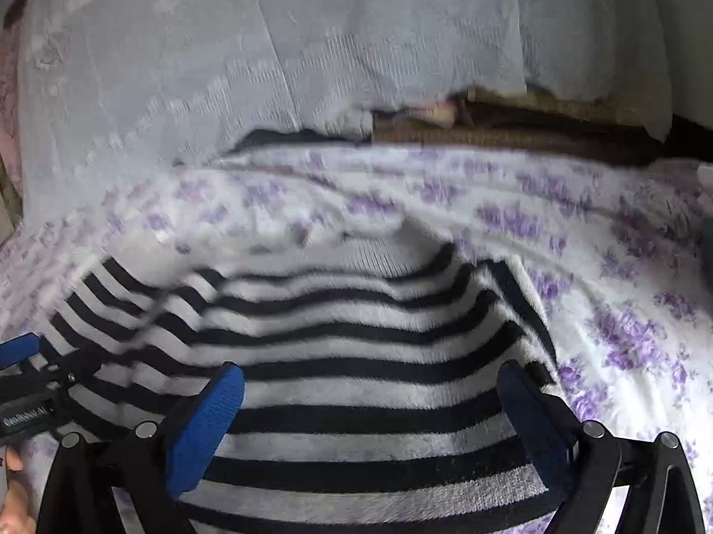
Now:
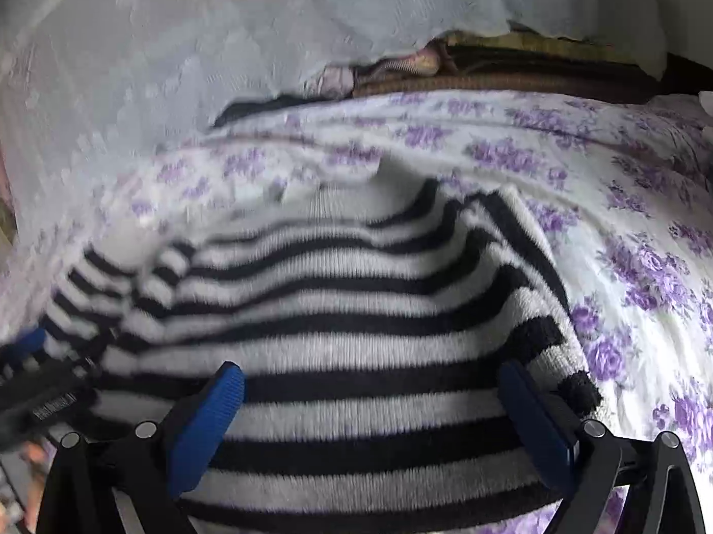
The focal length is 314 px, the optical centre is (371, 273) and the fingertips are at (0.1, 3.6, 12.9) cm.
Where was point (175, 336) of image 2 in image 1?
[204, 359]
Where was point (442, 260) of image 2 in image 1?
[452, 314]
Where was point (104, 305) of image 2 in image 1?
[123, 316]
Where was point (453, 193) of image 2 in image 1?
[468, 257]
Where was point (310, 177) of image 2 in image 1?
[331, 222]
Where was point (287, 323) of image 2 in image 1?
[317, 362]
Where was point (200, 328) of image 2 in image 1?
[229, 355]
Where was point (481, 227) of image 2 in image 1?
[490, 288]
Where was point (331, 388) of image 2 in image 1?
[357, 422]
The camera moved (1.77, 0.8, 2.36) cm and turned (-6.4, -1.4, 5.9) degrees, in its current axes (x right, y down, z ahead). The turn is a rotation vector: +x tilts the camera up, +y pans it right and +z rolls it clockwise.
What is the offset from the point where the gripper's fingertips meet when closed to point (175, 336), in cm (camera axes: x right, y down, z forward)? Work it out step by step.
Match in image 1: (204, 359)
Lens distortion: too large to triangulate
Depth by eye: about 14.6 cm
Right of the camera: about -10.8 cm
Down from the camera: about 3.5 cm
Offset = (right, down, depth) - fingertips = (-10.8, 3.5, 14.6) - (0.1, 3.6, 12.9) = (-10.9, -0.1, 1.7) cm
Would closing now pinch that exact spot? no
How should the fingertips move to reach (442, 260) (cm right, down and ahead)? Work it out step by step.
Match in image 1: (452, 314)
Lens distortion: too large to triangulate
Depth by eye: about 15.7 cm
Right of the camera = (x - centre x) * depth / focal length = (442 - 371) * 15.7 / 314 = 3.6 cm
Down from the camera = (y - centre y) * depth / focal length = (260 - 273) * 15.7 / 314 = -0.7 cm
Offset = (right, down, depth) - fingertips = (3.6, -0.7, 15.7) - (0.1, 3.6, 12.9) = (3.5, -4.3, 2.8) cm
Would closing now pinch that exact spot? no
